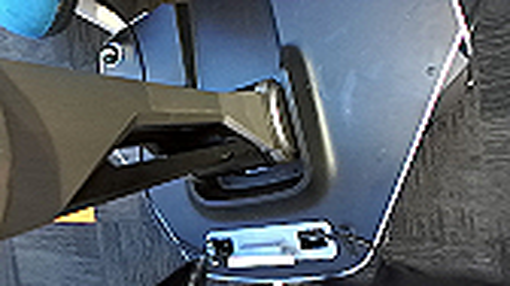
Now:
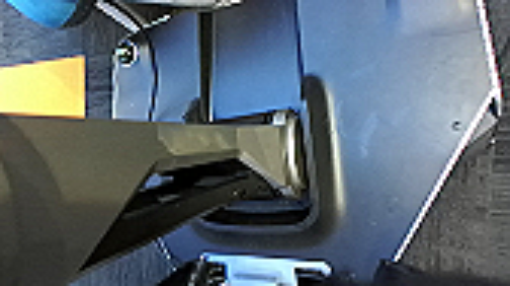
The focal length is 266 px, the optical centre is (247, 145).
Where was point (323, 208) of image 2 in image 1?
[315, 168]
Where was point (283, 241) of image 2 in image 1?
[283, 208]
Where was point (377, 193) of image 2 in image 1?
[365, 147]
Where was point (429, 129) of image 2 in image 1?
[405, 78]
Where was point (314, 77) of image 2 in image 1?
[292, 47]
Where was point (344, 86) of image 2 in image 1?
[321, 51]
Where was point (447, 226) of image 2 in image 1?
[445, 180]
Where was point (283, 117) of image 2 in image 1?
[265, 85]
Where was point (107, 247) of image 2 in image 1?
[100, 188]
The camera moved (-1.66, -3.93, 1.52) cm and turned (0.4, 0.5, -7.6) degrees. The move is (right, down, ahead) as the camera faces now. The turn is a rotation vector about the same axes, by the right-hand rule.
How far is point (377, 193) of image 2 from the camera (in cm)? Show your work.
Same point in image 1: (365, 147)
Lens distortion: small
With the camera's turn undone = (365, 147) rotated by (-0.4, -0.5, 7.6) degrees = (361, 164)
Disparity in y = 164 - 193 = -29 px
Pixels from centre = 164 - 145 = 19 px
Depth = (focal length * move down - pixels from centre * move ahead) / disparity = (266 * (-3.93) - 19 * 1.52) / (-29) = (-1045.38 - 28.88) / (-29) = -1074.26 / (-29) = 37.0 cm
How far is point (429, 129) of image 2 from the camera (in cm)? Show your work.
Same point in image 1: (405, 78)
Lens distortion: small
With the camera's turn undone = (405, 78) rotated by (-0.4, -0.5, 7.6) degrees = (409, 101)
Disparity in y = 101 - 129 = -28 px
Pixels from centre = 101 - 145 = -44 px
Depth = (focal length * move down - pixels from centre * move ahead) / disparity = (266 * (-3.93) - (-44) * 1.52) / (-28) = (-1045.38 - (-66.88)) / (-28) = -978.5 / (-28) = 34.9 cm
